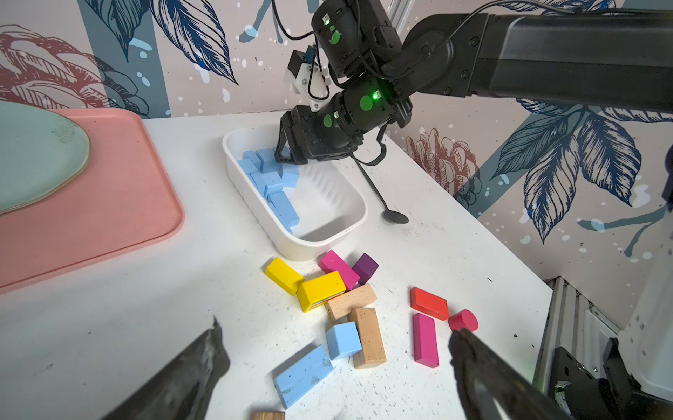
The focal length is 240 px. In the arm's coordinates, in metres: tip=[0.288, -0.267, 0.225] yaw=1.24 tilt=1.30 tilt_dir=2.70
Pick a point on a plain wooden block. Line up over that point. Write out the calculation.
Plain wooden block: at (367, 335)
Spot straight below the gripper: (260, 416)
Error right in the picture ≈ 0.110 m
Error up in the picture ≈ 0.072 m
Picture right, in the arm's axes = (cos(yaw), sin(yaw)) = (cos(1.24), sin(1.24)) = (0.325, 0.946)
Picture up, in the arm's axes = (-sin(yaw), cos(yaw)) = (-0.946, 0.325)
Move = error right × picture right + error up × picture up = 0.110 × (0.325, 0.946) + 0.072 × (-0.946, 0.325) = (-0.032, 0.127) m
Target = tip + move = (0.288, -0.267) + (-0.032, 0.127) = (0.256, -0.140) m
Length of the move = √((-0.032)² + 0.127²) = 0.131 m
Already lined up (within 0.02 m)? 0.131 ≥ 0.02, so no
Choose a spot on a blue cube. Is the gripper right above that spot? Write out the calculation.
Blue cube: at (344, 339)
Spot straight below the gripper: (260, 416)
Error right in the picture ≈ 0.078 m
Error up in the picture ≈ 0.064 m
Picture right, in the arm's axes = (cos(yaw), sin(yaw)) = (cos(1.24), sin(1.24)) = (0.325, 0.946)
Picture up, in the arm's axes = (-sin(yaw), cos(yaw)) = (-0.946, 0.325)
Move = error right × picture right + error up × picture up = 0.078 × (0.325, 0.946) + 0.064 × (-0.946, 0.325) = (-0.035, 0.095) m
Target = tip + move = (0.288, -0.267) + (-0.035, 0.095) = (0.253, -0.172) m
Length of the move = √((-0.035)² + 0.095²) = 0.101 m
Lined up (within 0.02 m)? 0.101 ≥ 0.02, so no
